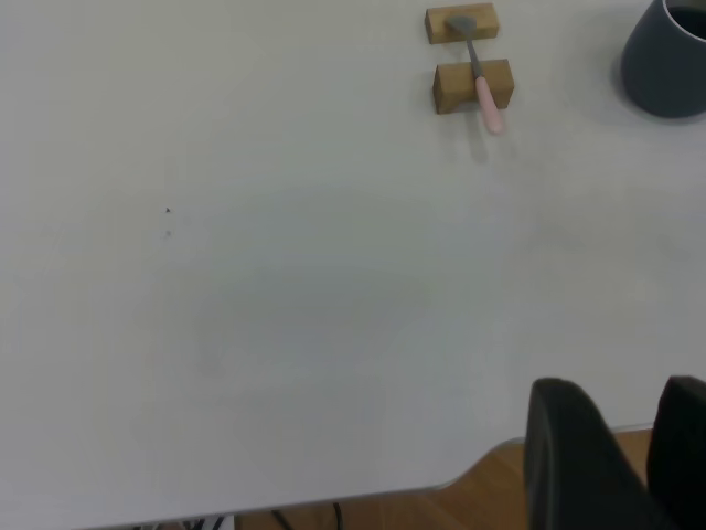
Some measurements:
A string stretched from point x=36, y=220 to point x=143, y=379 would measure 16.5 centimetres.
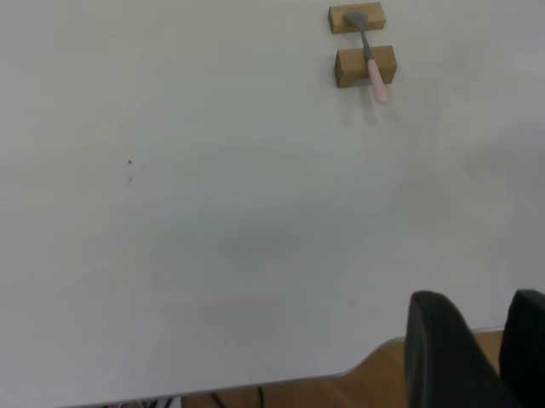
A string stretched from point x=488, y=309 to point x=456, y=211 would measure 10.0 centimetres.
